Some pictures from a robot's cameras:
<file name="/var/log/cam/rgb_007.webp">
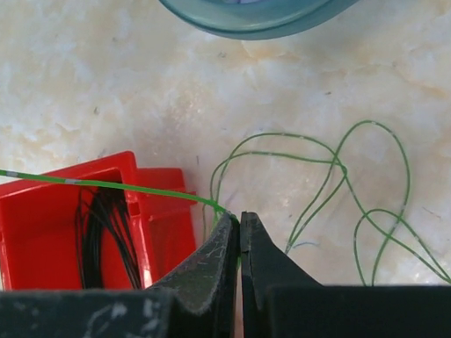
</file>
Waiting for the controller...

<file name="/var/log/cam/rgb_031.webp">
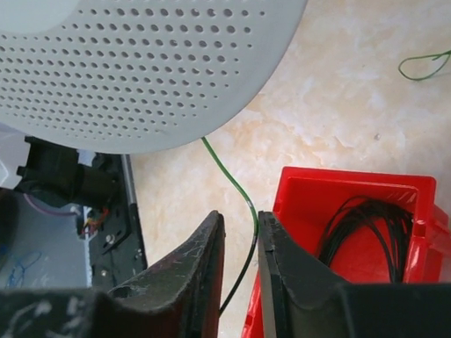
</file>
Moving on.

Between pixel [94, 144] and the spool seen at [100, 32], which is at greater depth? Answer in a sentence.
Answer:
Pixel [94, 144], it's more distant.
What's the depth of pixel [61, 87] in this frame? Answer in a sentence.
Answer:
The camera is 13.5 centimetres from pixel [61, 87].
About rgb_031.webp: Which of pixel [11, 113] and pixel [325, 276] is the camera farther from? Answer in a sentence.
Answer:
I think pixel [11, 113].
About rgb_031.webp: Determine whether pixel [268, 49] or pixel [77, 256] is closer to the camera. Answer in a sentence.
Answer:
It's pixel [268, 49].
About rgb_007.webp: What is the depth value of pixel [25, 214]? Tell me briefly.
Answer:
Looks like 28.1 centimetres.
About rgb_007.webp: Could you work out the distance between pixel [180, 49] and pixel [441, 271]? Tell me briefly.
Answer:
Roughly 24.9 centimetres.
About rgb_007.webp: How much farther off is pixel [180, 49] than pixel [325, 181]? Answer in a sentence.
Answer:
It's 4.1 centimetres farther away.
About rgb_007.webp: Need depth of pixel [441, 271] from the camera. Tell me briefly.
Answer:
Depth: 23.6 centimetres.
